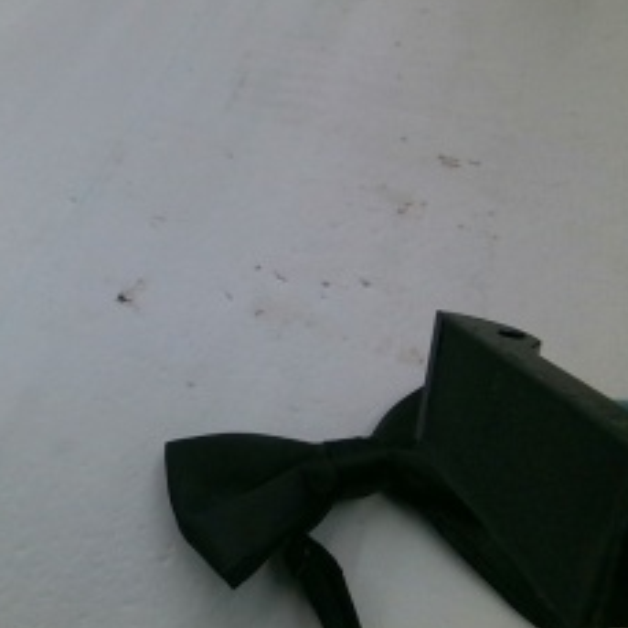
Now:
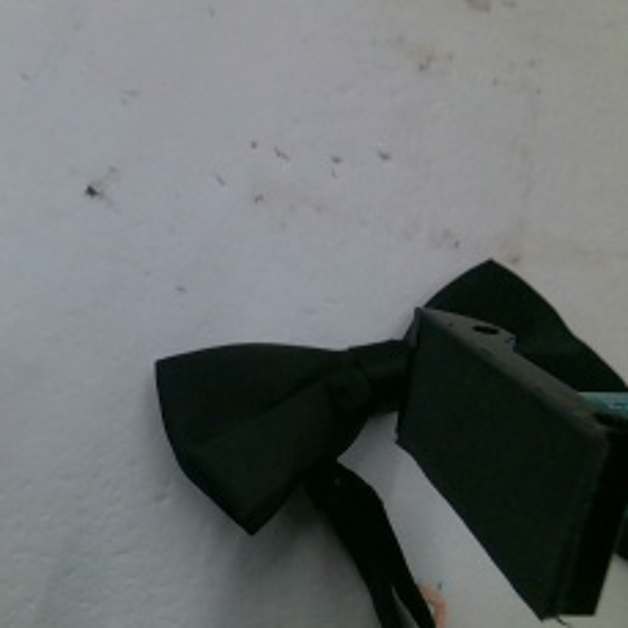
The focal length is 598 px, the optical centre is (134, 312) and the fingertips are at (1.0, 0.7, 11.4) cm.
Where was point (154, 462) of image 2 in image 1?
[160, 527]
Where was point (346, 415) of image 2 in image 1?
[317, 496]
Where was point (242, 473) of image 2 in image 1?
[230, 538]
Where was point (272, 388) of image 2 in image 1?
[260, 469]
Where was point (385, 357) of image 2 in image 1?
[351, 451]
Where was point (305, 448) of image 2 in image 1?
[283, 520]
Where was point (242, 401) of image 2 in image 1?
[233, 479]
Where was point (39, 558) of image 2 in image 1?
[60, 602]
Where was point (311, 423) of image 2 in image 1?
[288, 500]
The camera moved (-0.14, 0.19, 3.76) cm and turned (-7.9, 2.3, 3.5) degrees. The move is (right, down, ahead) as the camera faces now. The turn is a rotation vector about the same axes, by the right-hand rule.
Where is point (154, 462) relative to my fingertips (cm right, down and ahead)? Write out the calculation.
Same point in image 1: (160, 527)
Lens distortion: small, but the parallax is too slight for a reliable depth
Depth by eye ~ 15.0 cm
Right of the camera = (x - centre x) * depth / focal length = (154 - 134) * 15.0 / 598 = 0.5 cm
Down from the camera = (y - centre y) * depth / focal length = (462 - 312) * 15.0 / 598 = 3.8 cm
Offset = (right, down, depth) - fingertips = (0.5, 3.8, 15.0) - (1.0, 0.7, 11.4) = (-0.5, 3.1, 3.6) cm
Between the fingers? no
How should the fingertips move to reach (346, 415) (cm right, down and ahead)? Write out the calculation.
Same point in image 1: (317, 496)
Lens distortion: small
Corrected for the turn = (317, 496) rotated by (7.9, -2.3, -3.5) degrees = (294, 397)
Disparity in x = 294 - 346 = -52 px
Pixels from centre = 294 - 134 = 160 px
Depth = (focal length * move right - pixels from centre * move ahead) / disparity = (598 * (-0.14) - 160 * 3.76) / (-52) = (-83.72 - 601.6) / (-52) = -685.32 / (-52) = 13.2 cm
Right of the camera = (x - centre x) * depth / focal length = (346 - 134) * 13.2 / 598 = 4.7 cm
Down from the camera = (y - centre y) * depth / focal length = (415 - 312) * 13.2 / 598 = 2.3 cm
Offset = (right, down, depth) - fingertips = (4.7, 2.3, 13.2) - (1.0, 0.7, 11.4) = (3.7, 1.6, 1.8) cm
Between the fingers? no
